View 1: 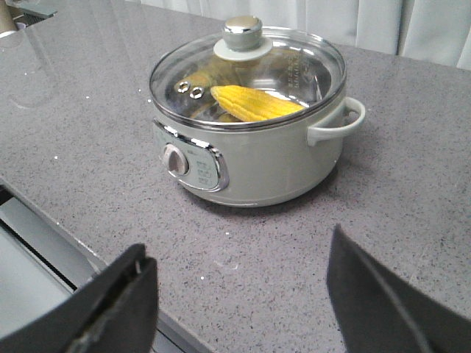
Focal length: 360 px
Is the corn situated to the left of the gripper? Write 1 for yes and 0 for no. 0
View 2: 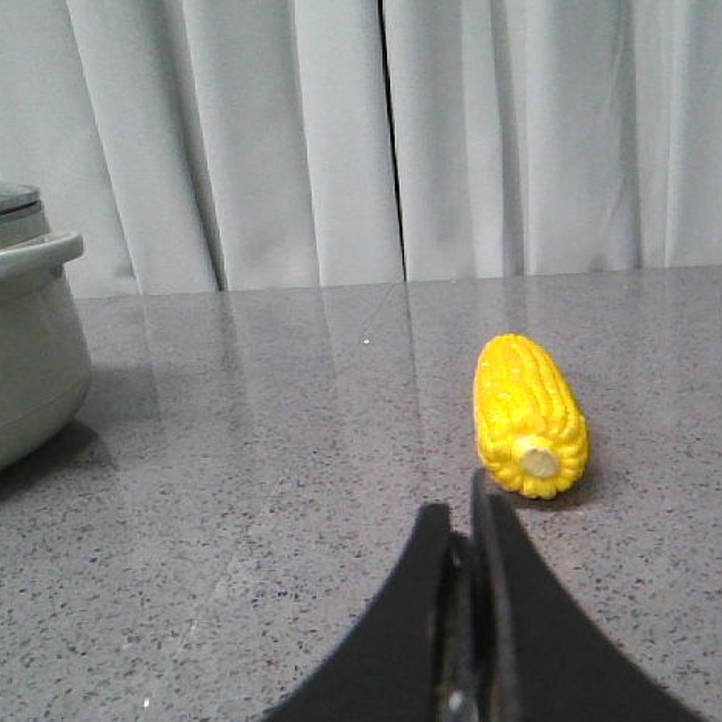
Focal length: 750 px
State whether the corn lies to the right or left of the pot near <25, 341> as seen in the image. Right.
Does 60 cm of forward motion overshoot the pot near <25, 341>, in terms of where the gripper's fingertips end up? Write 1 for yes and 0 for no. 1
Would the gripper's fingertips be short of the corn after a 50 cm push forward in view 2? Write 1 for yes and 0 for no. 0
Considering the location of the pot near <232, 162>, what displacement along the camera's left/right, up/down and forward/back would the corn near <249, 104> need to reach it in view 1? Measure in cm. 2.1 cm left / 7.7 cm down / 9.6 cm back.
